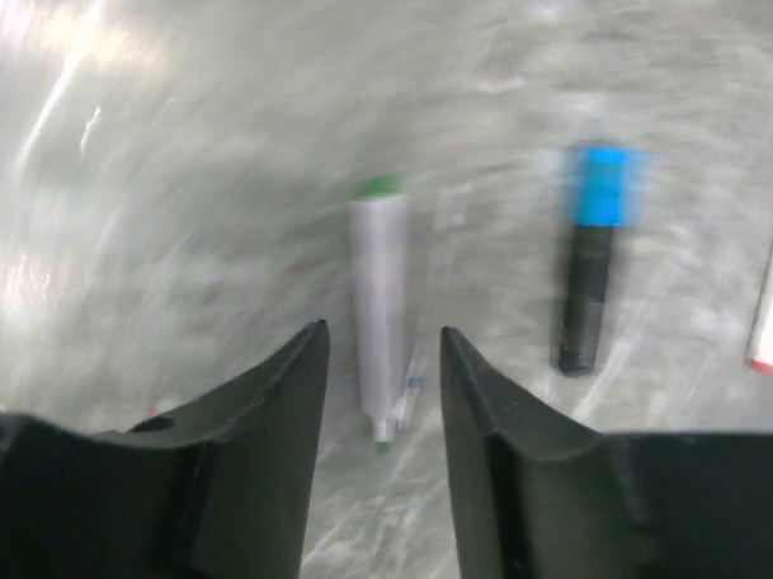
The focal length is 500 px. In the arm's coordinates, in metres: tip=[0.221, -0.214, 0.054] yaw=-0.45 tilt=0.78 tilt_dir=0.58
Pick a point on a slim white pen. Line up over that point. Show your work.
Slim white pen: at (378, 310)
Going straight down, the gripper lands at: (339, 302)
Gap right in the image ≈ 0.016 m
Gap up in the image ≈ -0.005 m
Image right, in the arm's axes = (cos(yaw), sin(yaw)) = (cos(-0.45), sin(-0.45)) = (0.900, -0.435)
Image up, in the arm's axes = (-sin(yaw), cos(yaw)) = (0.435, 0.900)
Move = gap right · image right + gap up · image up = 0.016 · (0.900, -0.435) + (-0.005) · (0.435, 0.900) = (0.012, -0.011) m
Target = tip + move = (0.221, -0.214) + (0.012, -0.011) = (0.233, -0.225) m
Distance to move = √(0.012² + (-0.011)²) = 0.016 m
Lined up before moving (within 0.02 m)? 0.016 < 0.02, so yes
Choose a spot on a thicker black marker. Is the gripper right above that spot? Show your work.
Thicker black marker: at (590, 281)
Going straight down, the gripper lands at: (339, 302)
Gap right in the image ≈ 0.108 m
Gap up in the image ≈ 0.001 m
Image right, in the arm's axes = (cos(yaw), sin(yaw)) = (cos(-0.45), sin(-0.45)) = (0.900, -0.435)
Image up, in the arm's axes = (-sin(yaw), cos(yaw)) = (0.435, 0.900)
Move = gap right · image right + gap up · image up = 0.108 · (0.900, -0.435) + 0.001 · (0.435, 0.900) = (0.098, -0.046) m
Target = tip + move = (0.221, -0.214) + (0.098, -0.046) = (0.319, -0.260) m
Distance to move = √(0.098² + (-0.046)²) = 0.108 m
Lined up (within 0.02 m)? 0.108 ≥ 0.02, so no
